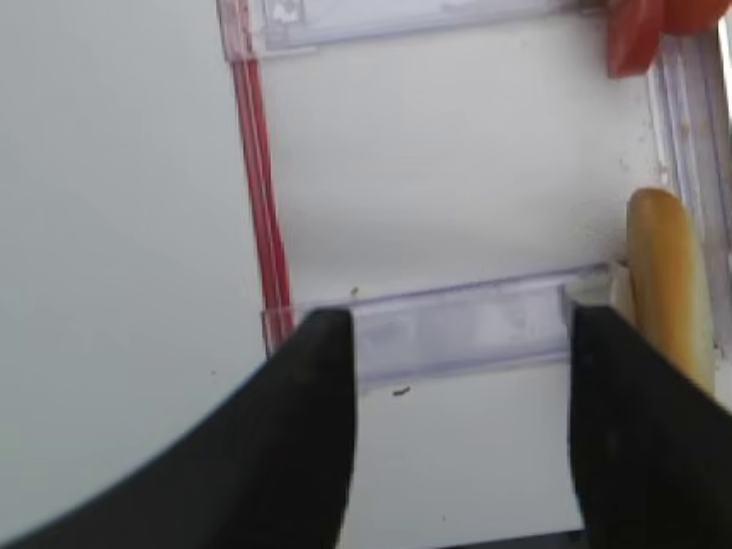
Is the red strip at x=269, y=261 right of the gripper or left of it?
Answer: left
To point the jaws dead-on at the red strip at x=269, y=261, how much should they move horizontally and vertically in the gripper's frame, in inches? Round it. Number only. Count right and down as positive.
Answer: (-3, 3)
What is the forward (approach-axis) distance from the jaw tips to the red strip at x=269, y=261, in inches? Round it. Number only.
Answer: 8
